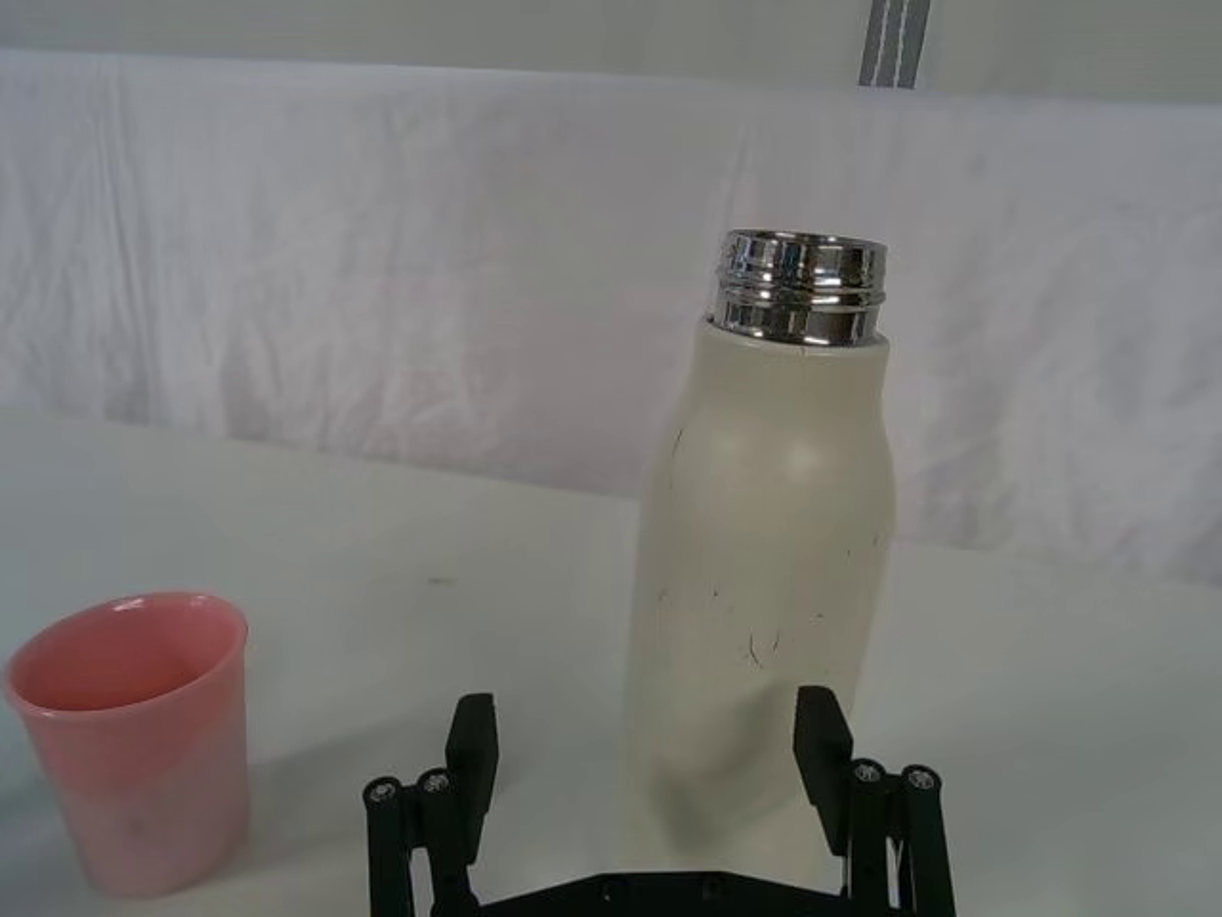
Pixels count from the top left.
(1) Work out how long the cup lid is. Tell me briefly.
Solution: Best guess, 4.0 in.
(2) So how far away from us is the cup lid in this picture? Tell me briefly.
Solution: Roughly 8.7 in from the viewpoint.
